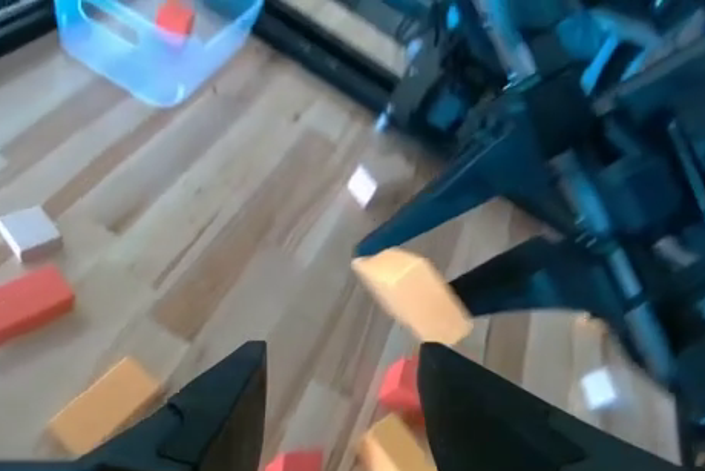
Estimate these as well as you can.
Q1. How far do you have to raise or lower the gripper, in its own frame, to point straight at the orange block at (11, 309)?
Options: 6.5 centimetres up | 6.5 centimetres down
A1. 6.5 centimetres down

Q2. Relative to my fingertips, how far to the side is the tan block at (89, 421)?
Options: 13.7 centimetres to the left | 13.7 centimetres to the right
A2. 13.7 centimetres to the left

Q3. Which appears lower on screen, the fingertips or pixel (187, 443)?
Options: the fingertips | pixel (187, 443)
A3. pixel (187, 443)

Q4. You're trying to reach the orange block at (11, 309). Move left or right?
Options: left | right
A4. left

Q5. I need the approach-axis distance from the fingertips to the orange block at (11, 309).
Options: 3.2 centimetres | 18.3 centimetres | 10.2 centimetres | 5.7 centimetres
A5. 18.3 centimetres

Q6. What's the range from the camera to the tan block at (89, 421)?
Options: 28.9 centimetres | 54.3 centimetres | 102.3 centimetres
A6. 28.9 centimetres

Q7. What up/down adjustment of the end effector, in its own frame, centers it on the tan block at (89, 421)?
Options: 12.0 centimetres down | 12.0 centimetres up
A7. 12.0 centimetres down

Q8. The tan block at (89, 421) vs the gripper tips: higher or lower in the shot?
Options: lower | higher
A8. lower

